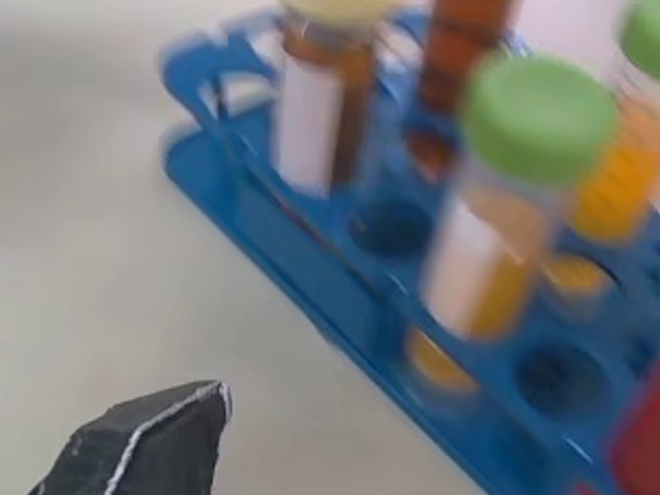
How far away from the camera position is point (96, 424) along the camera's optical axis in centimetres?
8.1

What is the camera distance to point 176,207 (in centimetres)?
32.5

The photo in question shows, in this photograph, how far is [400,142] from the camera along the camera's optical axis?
11.68 inches

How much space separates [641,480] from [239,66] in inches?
7.52

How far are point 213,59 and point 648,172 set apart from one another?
0.494ft

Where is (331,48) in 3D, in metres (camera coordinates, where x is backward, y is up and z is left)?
(-0.231, 0.052, -0.001)

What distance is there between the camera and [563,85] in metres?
0.195

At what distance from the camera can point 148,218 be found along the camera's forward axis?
0.320m

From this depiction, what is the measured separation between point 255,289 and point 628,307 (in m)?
0.128

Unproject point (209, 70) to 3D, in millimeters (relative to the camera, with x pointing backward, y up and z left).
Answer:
(-301, 59, 40)

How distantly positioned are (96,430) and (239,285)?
9.01 inches

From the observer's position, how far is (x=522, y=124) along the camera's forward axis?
0.610 feet

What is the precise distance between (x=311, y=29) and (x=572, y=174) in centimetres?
8.2

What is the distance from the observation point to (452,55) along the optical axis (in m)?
0.283

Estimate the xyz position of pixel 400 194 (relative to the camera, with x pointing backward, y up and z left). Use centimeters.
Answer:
(-27.5, 1.7, -2.3)

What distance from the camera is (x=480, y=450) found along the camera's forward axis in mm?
264

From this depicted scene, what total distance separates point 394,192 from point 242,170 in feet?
0.167

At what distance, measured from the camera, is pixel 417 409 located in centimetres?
27.4
